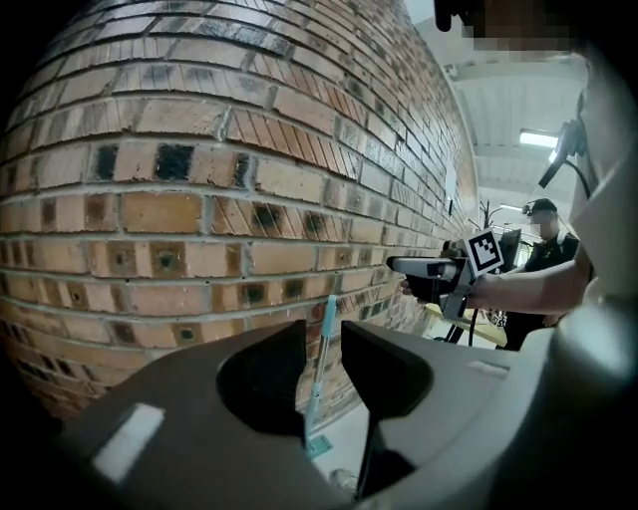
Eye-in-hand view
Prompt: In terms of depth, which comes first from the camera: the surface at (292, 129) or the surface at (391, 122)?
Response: surface at (292, 129)

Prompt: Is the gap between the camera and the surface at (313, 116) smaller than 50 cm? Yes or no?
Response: Yes.

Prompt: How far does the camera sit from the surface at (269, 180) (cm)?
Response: 19.5

